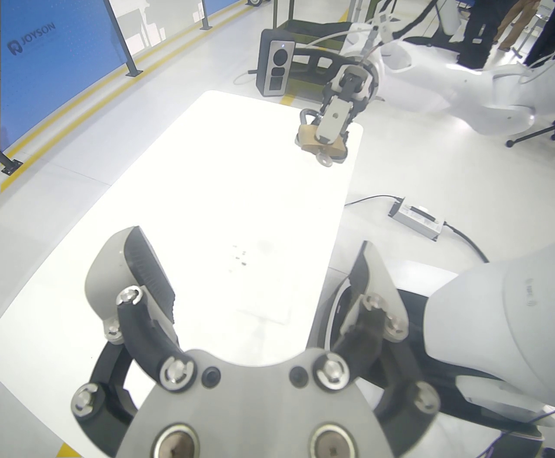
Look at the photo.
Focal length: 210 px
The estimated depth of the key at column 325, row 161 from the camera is 8.0 inches.
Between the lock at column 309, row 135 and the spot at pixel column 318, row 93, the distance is 75.4 inches.
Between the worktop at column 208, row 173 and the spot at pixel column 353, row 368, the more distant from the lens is the worktop at column 208, row 173.
